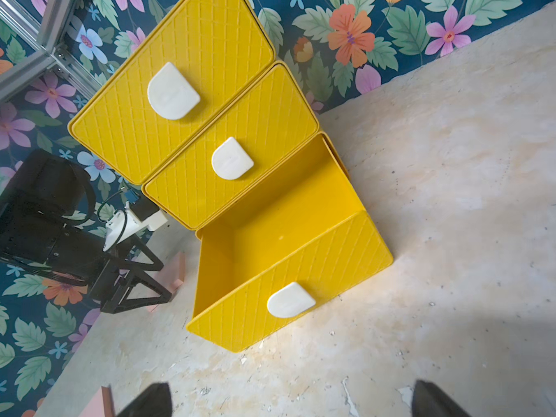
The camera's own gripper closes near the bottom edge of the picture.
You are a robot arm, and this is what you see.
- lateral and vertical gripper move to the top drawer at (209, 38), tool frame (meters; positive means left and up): (0.063, 0.125)
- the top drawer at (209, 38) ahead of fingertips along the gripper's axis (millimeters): 208
